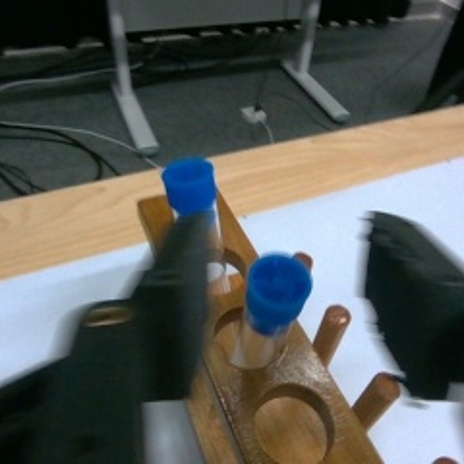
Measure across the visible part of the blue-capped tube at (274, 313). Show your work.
True size ≈ 1.2 cm
Opposite edges: (243, 307), (296, 318)
Apparent size = √((296 − 243)² + (318 − 307)²) = 54 px
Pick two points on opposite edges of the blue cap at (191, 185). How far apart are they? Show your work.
True size ≈ 1.5 cm
Opposite edges: (167, 190), (214, 181)
Apparent size = √((214 − 167)² + (190 − 181)²) = 48 px
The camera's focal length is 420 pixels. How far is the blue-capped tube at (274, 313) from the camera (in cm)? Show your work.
Depth = focal length × true size / apparent size = 420 × 1.2 / 54 = 9.3 cm
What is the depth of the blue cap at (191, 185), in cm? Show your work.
Depth = focal length × true size / apparent size = 420 × 1.5 / 48 = 13.1 cm
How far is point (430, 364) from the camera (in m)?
0.074
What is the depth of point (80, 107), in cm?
153.1
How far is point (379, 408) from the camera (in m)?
0.143
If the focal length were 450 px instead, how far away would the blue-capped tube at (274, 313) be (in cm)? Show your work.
Depth = focal length × true size / apparent size = 450 × 1.2 / 54 = 10.0 cm
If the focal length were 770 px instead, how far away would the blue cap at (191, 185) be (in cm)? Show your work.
Depth = focal length × true size / apparent size = 770 × 1.5 / 48 = 24.1 cm
